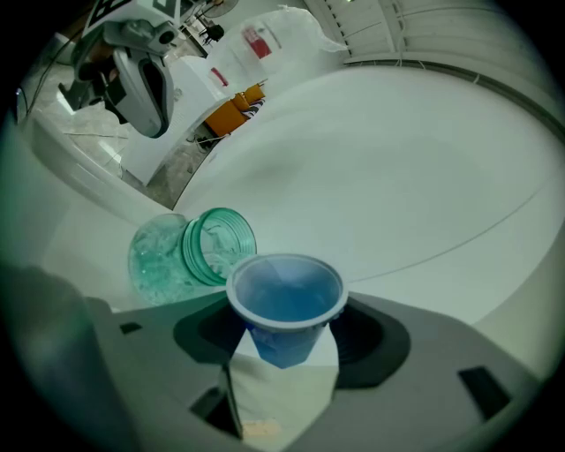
the depth at the point at (344, 180)?
[A] 22.4 centimetres
[B] 10.2 centimetres
[C] 49.3 centimetres
[D] 108.5 centimetres
Answer: [A]
Which is farther from the spot the photo was taken from, the point at (337, 332) or the cup at pixel (284, 301)?
[A] the point at (337, 332)
[B] the cup at pixel (284, 301)
Answer: [B]
Please verify whether the lens is less than 30 centimetres from the point at (239, 235).
[A] No
[B] Yes
Answer: [B]
Compute the depth of the point at (389, 139) in camera coordinates.
[A] 41.8 centimetres
[B] 11.9 centimetres
[C] 78.4 centimetres
[D] 22.3 centimetres
Answer: [D]
Where along the depth axis is the point at (324, 166), counting from the camera?
[A] 75.3 centimetres
[B] 26.9 centimetres
[C] 125.8 centimetres
[D] 45.0 centimetres
Answer: [B]
What's the camera's distance to the point at (328, 259)?
[A] 12.0 centimetres
[B] 8.4 centimetres
[C] 17.0 centimetres
[D] 24.2 centimetres
Answer: [C]
Depth estimate for the point at (369, 262), please.
[A] 7.3 centimetres
[B] 14.3 centimetres
Answer: [B]
Measure the straight-line distance from the point at (328, 259) to the point at (337, 332).
[A] 23.0 centimetres
[B] 10.5 centimetres
[C] 50.7 centimetres
[D] 111.4 centimetres
Answer: [B]
